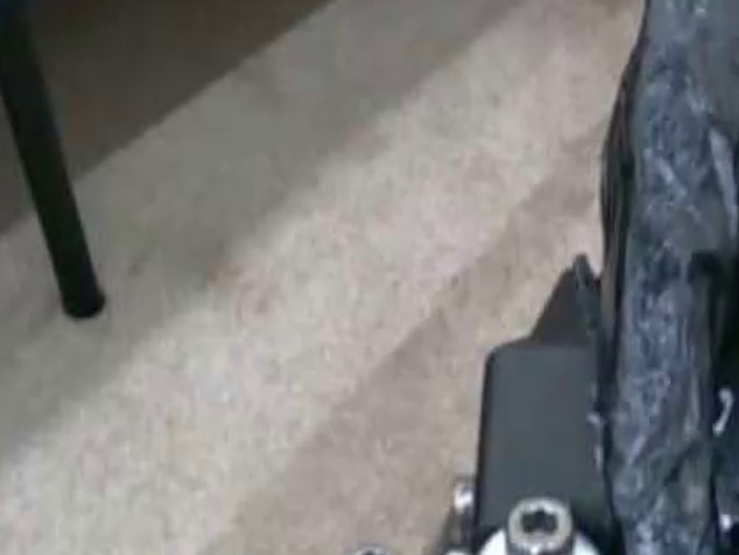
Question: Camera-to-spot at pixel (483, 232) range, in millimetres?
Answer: 690

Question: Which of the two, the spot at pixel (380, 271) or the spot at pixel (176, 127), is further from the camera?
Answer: spot at pixel (176, 127)

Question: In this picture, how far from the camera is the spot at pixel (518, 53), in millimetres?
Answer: 855

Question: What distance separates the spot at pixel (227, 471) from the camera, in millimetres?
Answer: 556

